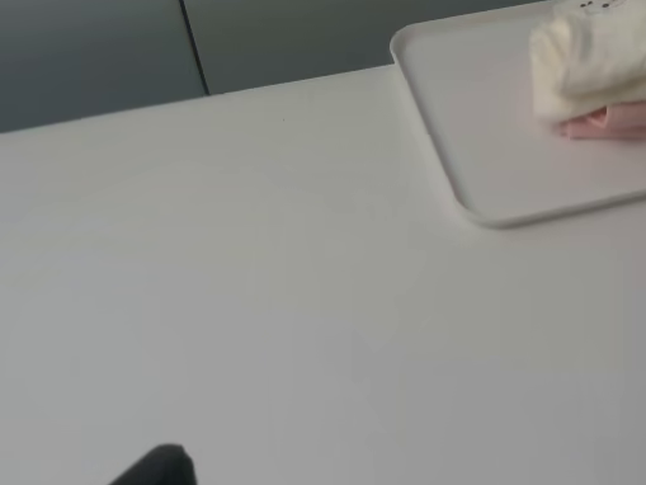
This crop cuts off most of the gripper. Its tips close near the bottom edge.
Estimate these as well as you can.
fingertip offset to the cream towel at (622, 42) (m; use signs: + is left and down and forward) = (-0.13, -0.02, 0.42)
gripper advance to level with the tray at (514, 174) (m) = 0.43
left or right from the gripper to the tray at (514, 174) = right
